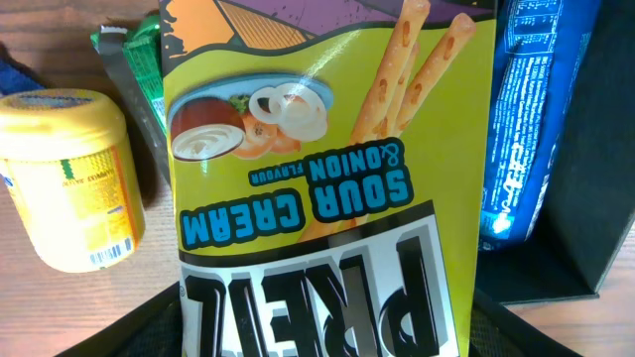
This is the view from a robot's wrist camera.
### What is the Euclidean distance from the gripper fingertips to the biscuit-stick box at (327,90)? (in cm) Leave out the unit.
6

### What advance is still needed to bring the fingertips level with the blue packet at (546,26)? (in cm) Leave out the unit.
9

### Still short of the yellow can after the jaws advance 16cm straight ahead?
No.

### What horizontal-and-vertical displacement aligns the gripper with the blue packet at (546,26)? (in cm) Leave out the unit. Positive means right and down.
+10, -7

### Which way to the yellow can from the tool tip, left or right?
left

